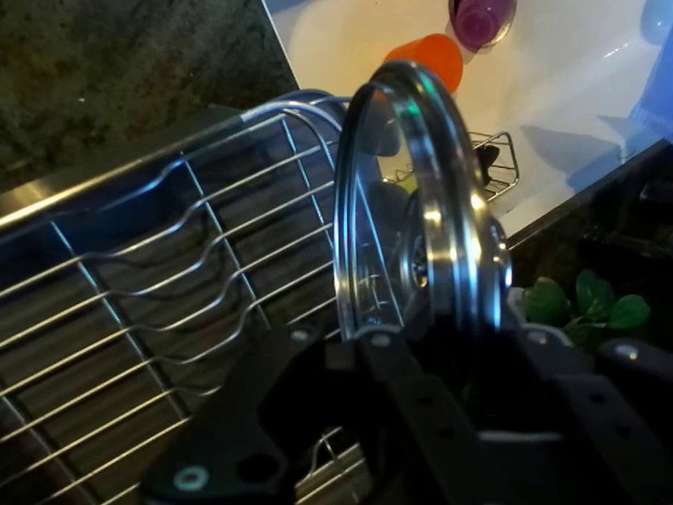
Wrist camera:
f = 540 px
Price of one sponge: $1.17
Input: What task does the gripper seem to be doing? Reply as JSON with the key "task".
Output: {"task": "putting a glass lid on a dish rack or taking it off"}
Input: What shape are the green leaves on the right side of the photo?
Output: The green leaves are rounded ovals.
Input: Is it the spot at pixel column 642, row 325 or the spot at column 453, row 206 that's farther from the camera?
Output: the spot at pixel column 642, row 325
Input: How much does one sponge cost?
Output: One sponge costs $1.17.
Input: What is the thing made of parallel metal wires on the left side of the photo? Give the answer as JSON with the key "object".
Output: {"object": "dish rack"}
